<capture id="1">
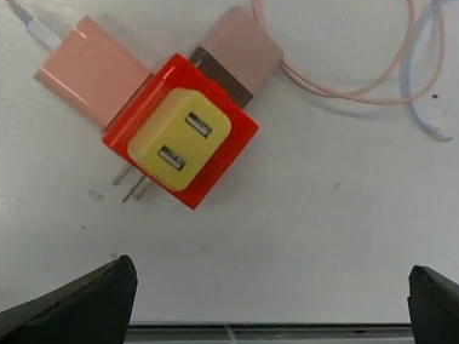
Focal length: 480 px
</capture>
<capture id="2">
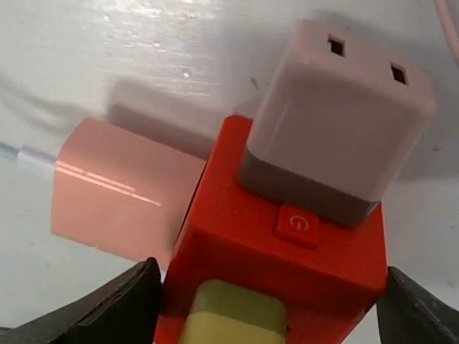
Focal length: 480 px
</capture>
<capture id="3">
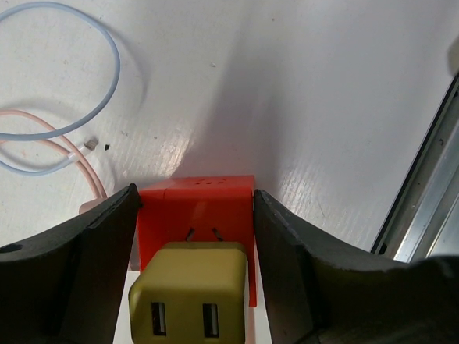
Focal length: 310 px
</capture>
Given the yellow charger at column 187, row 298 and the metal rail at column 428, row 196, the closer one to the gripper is the yellow charger.
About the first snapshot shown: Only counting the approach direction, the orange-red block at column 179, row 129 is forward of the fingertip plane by 7.1 cm.
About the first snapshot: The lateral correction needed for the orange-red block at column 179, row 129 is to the left.
